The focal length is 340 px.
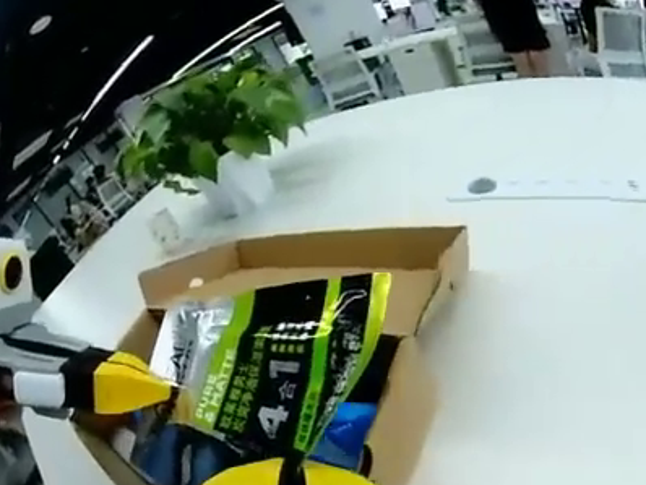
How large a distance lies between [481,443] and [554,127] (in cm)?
53.7

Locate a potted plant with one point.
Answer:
[218, 127]

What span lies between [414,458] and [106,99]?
22.017ft

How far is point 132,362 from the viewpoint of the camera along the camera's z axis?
0.180m

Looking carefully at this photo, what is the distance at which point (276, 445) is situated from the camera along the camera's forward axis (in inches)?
4.51

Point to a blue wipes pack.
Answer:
(349, 427)

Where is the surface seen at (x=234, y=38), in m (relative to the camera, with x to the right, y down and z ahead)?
(-1.392, -3.626, 5.073)

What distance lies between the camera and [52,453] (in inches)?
12.78

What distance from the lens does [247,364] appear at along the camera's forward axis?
146 millimetres

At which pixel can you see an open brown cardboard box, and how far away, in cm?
(419, 370), 17.2 cm

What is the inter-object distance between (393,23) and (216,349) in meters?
5.604

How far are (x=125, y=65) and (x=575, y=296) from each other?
20.193 ft

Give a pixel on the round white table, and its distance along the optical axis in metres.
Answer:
(565,338), 0.209 metres

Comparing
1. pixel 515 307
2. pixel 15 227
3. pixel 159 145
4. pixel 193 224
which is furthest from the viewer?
pixel 15 227

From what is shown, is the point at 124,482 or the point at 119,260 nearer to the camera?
the point at 124,482

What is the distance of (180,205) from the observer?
1047 mm

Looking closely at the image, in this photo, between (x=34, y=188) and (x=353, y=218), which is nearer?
(x=353, y=218)

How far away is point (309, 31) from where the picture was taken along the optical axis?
475.1cm

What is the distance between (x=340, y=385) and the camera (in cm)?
11.5

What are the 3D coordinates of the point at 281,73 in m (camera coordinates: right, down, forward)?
(-0.073, -0.342, 0.628)

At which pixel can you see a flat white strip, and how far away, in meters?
(551,187), 0.356 meters

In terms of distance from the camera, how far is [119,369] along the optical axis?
161mm
